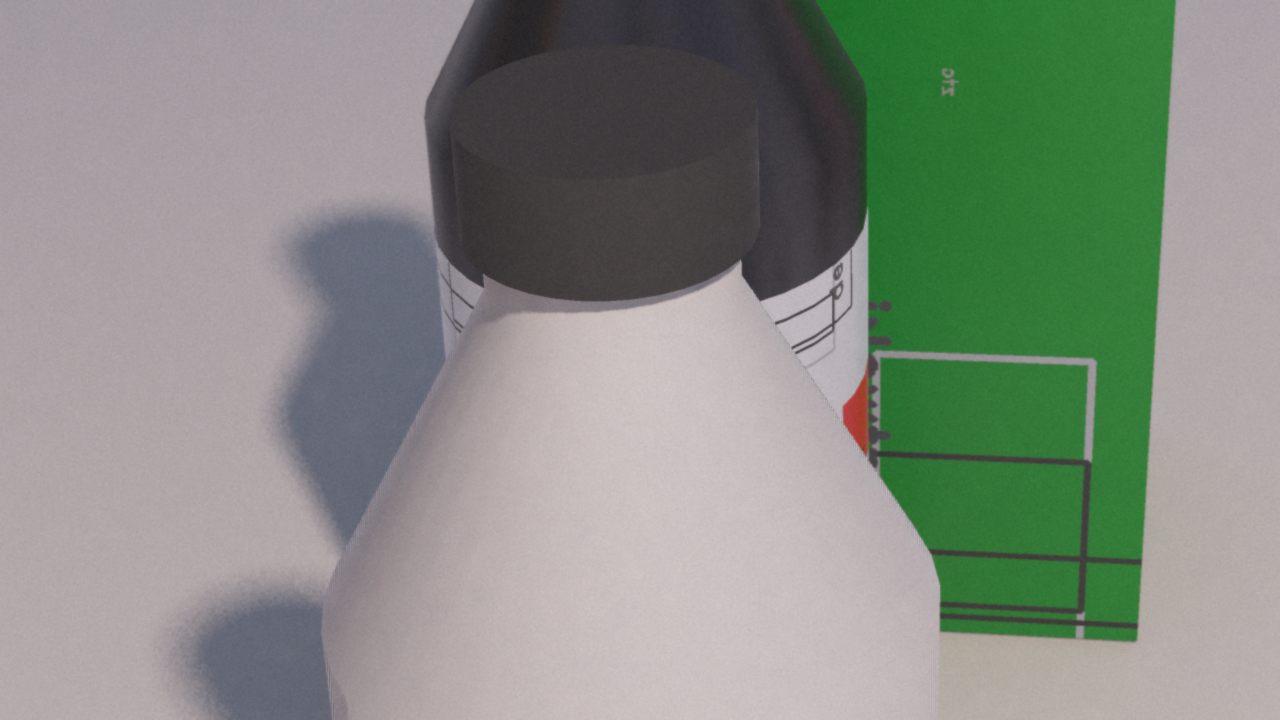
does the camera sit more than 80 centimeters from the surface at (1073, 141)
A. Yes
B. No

B

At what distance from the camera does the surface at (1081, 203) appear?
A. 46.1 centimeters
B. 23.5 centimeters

A

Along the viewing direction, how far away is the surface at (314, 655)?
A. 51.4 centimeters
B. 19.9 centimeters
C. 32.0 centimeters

A

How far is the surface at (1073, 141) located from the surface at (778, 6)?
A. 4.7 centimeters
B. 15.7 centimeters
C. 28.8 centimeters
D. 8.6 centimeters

D

